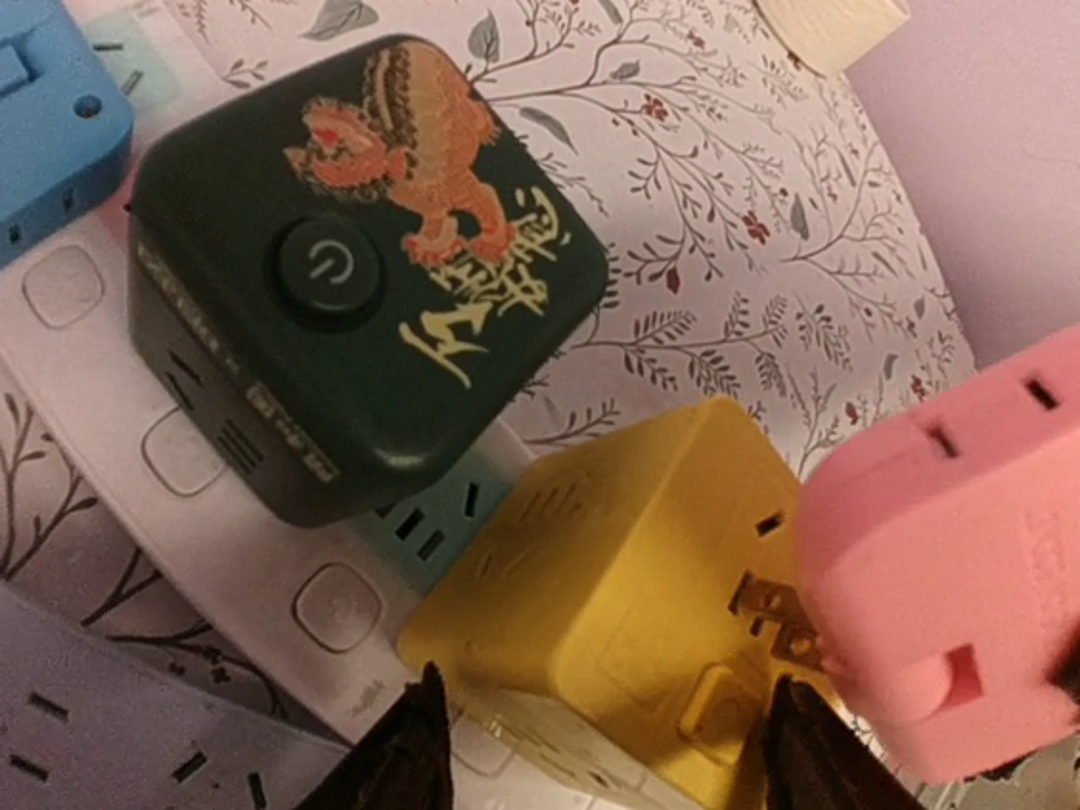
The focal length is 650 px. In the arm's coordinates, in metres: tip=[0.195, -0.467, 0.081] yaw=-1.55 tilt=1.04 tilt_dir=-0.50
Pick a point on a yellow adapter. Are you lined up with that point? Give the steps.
Yellow adapter: pixel (613, 604)
Where the gripper would land if lowered vertically: (609, 714)
Error right in the image ≈ -0.011 m
Error up in the image ≈ 0.016 m
Image right, in the arm's axes = (cos(yaw), sin(yaw)) = (cos(-1.55), sin(-1.55)) = (0.021, -1.000)
Image up, in the arm's axes = (-sin(yaw), cos(yaw)) = (1.000, 0.021)
Move = error right × image right + error up × image up = -0.011 × (0.021, -1.000) + 0.016 × (1.000, 0.021) = (0.016, 0.011) m
New position = tip + move = (0.195, -0.467) + (0.016, 0.011) = (0.211, -0.456) m
Length of the move = √(0.016² + 0.011²) = 0.019 m
Lined up (within 0.02 m)? 0.019 < 0.02, so yes
